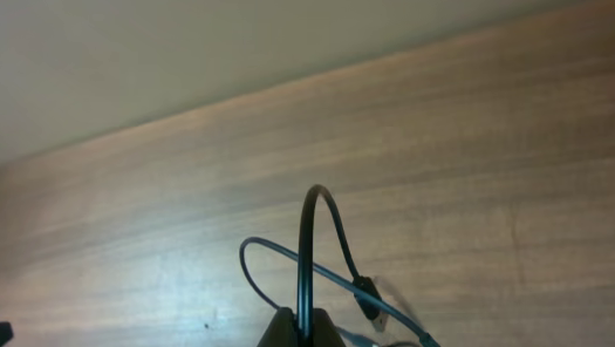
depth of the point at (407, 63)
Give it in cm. 59.1 cm from the camera.
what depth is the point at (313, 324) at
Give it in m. The point at (313, 324) sits about 0.080 m away.
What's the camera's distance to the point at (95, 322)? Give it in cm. Close to 55.6 cm.
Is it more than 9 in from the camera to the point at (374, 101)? Yes
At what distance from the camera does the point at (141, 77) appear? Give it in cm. Its depth is about 65.6 cm.
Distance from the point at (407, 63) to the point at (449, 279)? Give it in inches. It's about 13.1 in.
